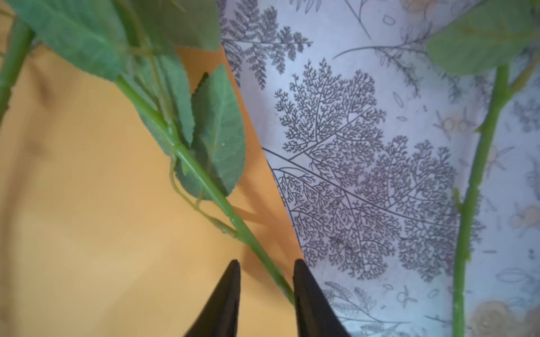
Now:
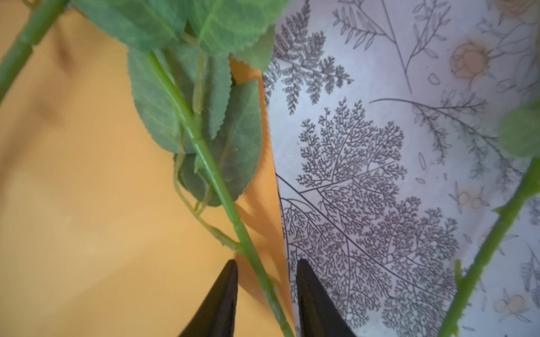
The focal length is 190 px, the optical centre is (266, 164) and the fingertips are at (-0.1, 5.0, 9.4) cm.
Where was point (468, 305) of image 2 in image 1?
[483, 229]
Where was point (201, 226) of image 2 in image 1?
[202, 217]
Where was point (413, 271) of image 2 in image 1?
[418, 208]
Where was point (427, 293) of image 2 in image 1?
[437, 226]
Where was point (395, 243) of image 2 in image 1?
[393, 184]
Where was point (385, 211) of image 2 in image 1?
[375, 157]
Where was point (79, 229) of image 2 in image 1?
[91, 248]
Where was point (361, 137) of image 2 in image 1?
[334, 92]
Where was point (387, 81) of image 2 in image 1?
[345, 33]
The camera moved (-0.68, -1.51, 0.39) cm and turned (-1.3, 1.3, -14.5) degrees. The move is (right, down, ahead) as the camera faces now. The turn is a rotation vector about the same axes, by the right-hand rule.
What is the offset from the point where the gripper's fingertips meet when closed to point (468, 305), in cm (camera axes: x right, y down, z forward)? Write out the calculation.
Match in image 1: (483, 229)
Lens distortion: small, but non-square pixels can throw off triangulation
Depth by eye ≈ 11.3 cm
Right of the camera ≈ 12.1 cm
Down from the camera ≈ 7.9 cm
Offset = (right, down, depth) - fingertips = (12.1, 7.9, 11.3) - (-0.1, 5.0, 9.4) = (12.2, 2.9, 1.9) cm
Would the fingertips close on that exact spot? no
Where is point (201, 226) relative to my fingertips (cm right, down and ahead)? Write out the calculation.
Match in image 1: (202, 217)
Lens distortion: small
Corrected for the turn = (202, 217) rotated by (1.3, -1.3, 14.5) degrees = (187, 195)
Disparity in y = 195 - 226 = -31 px
Pixels from centre = 195 - 164 = 31 px
Depth = (focal length * move down - pixels from centre * move ahead) / disparity = (190 * (-1.51) - 31 * 0.39) / (-31) = (-286.9 - 12.09) / (-31) = -298.99 / (-31) = 9.6 cm
Right of the camera = (x - centre x) * depth / focal length = (201 - 266) * 9.6 / 190 = -3.3 cm
Down from the camera = (y - centre y) * depth / focal length = (226 - 164) * 9.6 / 190 = 3.1 cm
Offset = (right, down, depth) - fingertips = (-3.3, 3.1, 9.6) - (-0.1, 5.0, 9.4) = (-3.2, -1.9, 0.2) cm
Would the fingertips close on that exact spot? maybe
